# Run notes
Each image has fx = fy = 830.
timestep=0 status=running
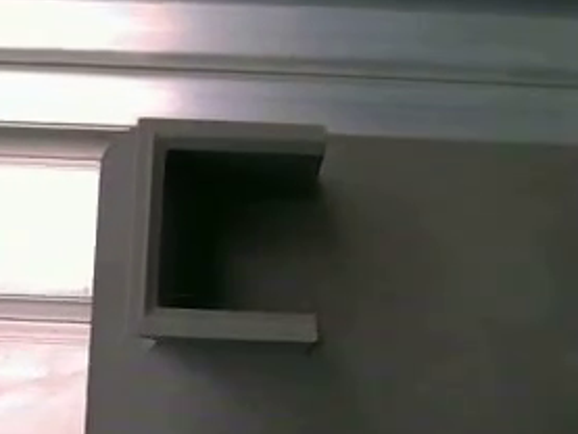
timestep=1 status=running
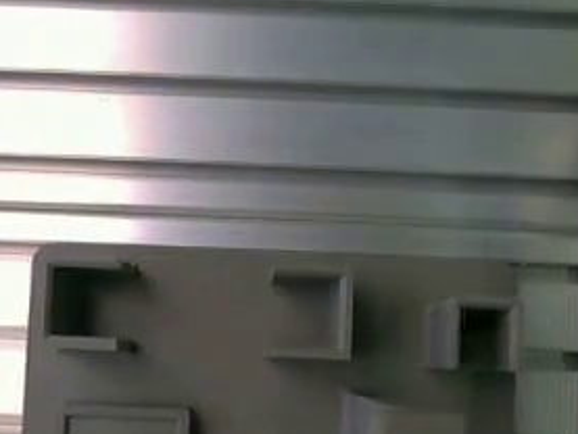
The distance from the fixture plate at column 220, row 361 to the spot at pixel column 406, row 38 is 174 millimetres.
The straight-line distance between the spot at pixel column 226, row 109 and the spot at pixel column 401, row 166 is 85 millimetres.
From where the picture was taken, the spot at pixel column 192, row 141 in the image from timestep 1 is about 388 millimetres away.
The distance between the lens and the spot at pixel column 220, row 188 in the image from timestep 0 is 178 millimetres.
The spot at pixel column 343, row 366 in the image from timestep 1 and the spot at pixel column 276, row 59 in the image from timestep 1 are 145 millimetres apart.
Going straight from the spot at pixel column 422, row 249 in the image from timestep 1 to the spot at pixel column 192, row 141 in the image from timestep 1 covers 117 millimetres.
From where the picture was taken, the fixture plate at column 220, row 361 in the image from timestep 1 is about 364 millimetres away.
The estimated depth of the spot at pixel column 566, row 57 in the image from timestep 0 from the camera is 201 millimetres.
